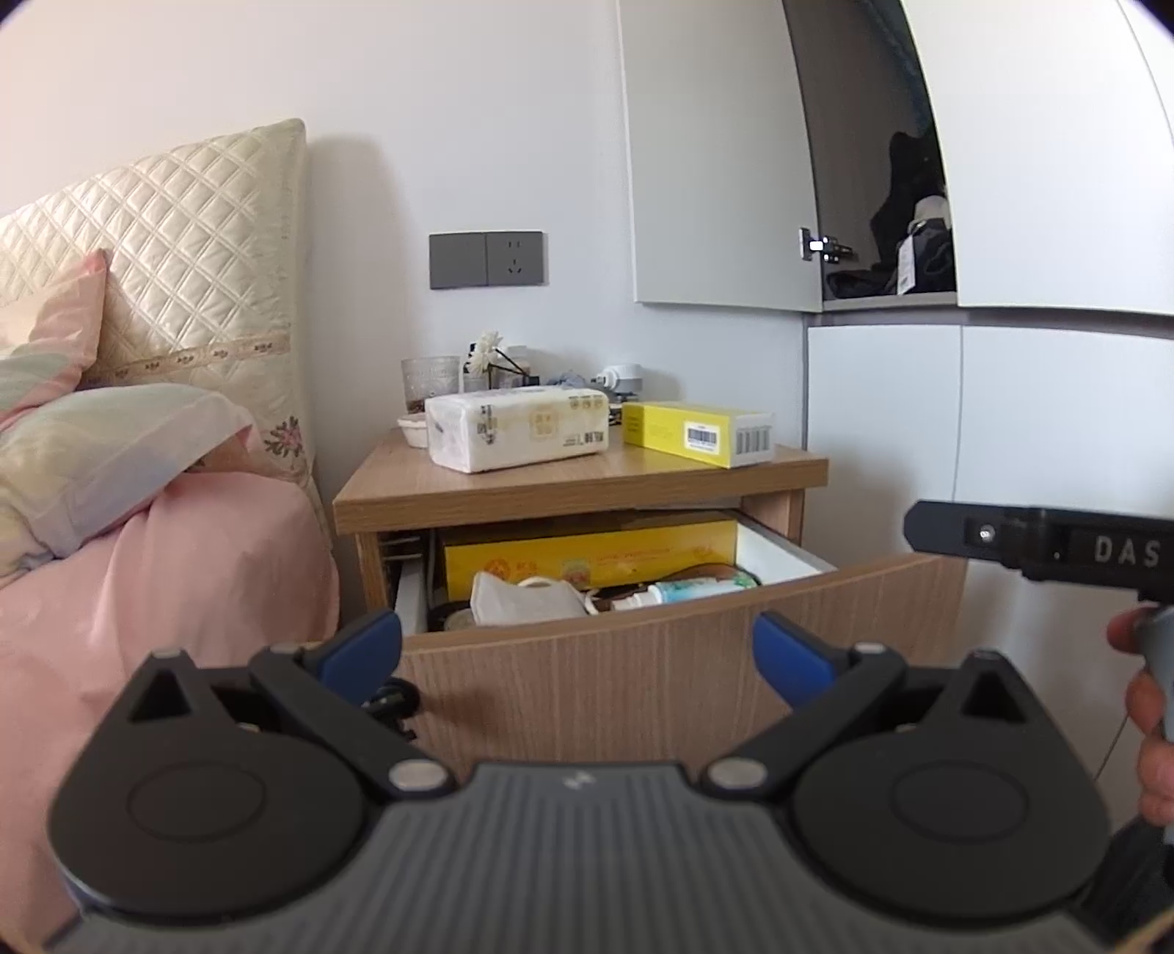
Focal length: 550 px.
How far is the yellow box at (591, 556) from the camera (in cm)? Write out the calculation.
True size ≈ 5.0 cm
Endpoints: (589, 533), (595, 589)
Size in the image = √((595 − 589)² + (589 − 533)²) = 56 px
Depth = focal length × true size ÷ size in the image = 550 × 5.0 ÷ 56 = 49.1 cm
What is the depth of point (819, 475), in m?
0.440
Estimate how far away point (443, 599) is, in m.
0.421
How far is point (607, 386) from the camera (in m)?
0.793
